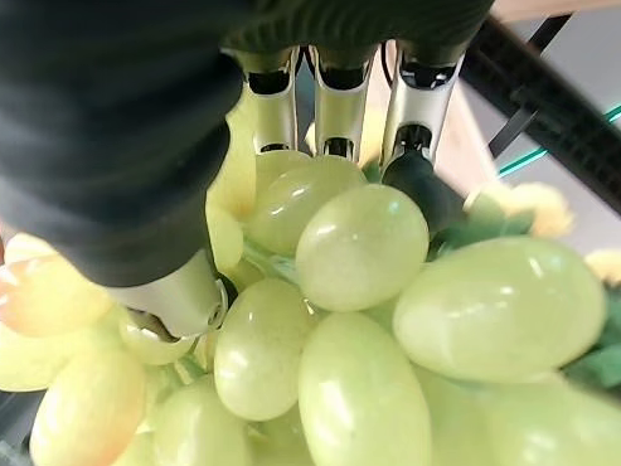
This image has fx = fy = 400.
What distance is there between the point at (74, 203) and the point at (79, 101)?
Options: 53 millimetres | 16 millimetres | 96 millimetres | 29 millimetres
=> 16 millimetres
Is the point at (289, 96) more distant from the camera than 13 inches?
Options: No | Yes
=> No
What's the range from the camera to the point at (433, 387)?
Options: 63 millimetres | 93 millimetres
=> 93 millimetres
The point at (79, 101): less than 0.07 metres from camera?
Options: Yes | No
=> Yes
